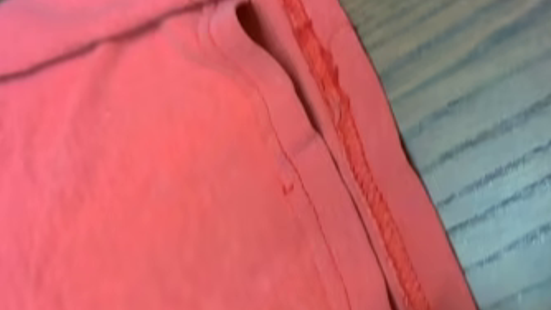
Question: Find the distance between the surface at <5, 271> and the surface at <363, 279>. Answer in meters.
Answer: 0.162m.

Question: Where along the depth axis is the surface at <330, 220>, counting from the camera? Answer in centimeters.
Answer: 16.0cm.

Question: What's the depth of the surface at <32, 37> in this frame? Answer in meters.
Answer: 0.239m.

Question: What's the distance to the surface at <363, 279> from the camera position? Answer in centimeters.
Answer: 15.1cm.

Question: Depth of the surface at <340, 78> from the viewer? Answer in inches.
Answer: 6.6in.

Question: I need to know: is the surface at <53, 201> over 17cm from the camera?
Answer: Yes.

